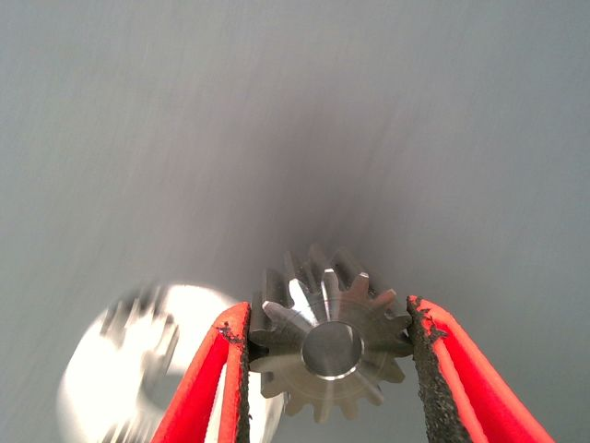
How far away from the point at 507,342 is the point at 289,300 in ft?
0.822

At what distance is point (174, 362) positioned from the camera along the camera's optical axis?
0.731ft

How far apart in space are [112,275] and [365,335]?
176mm

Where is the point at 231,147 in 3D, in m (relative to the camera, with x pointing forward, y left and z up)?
(0.206, 0.040, 0.040)

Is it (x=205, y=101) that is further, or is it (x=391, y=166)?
(x=391, y=166)

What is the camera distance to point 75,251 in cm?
20.3

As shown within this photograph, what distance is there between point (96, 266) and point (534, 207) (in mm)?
288

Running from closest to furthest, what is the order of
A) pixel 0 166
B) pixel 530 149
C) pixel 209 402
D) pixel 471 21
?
pixel 209 402 → pixel 0 166 → pixel 471 21 → pixel 530 149

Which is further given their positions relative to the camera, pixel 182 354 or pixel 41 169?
pixel 182 354

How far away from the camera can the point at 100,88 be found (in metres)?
0.191

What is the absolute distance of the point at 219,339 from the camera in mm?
78

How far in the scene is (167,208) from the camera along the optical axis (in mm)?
207

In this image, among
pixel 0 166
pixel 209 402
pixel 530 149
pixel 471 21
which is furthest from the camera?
pixel 530 149

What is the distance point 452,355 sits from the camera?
76 millimetres

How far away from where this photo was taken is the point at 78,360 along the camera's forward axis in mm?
213

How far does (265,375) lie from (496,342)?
239 mm

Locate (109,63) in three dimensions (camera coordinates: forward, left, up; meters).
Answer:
(0.190, 0.104, 0.083)

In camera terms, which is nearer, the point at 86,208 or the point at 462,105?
the point at 86,208

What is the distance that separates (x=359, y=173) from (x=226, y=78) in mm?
96

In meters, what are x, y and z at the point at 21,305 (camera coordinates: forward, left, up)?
(0.204, 0.163, -0.052)

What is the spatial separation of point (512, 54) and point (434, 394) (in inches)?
8.99

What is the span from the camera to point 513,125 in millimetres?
231

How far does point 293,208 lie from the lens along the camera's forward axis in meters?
0.218
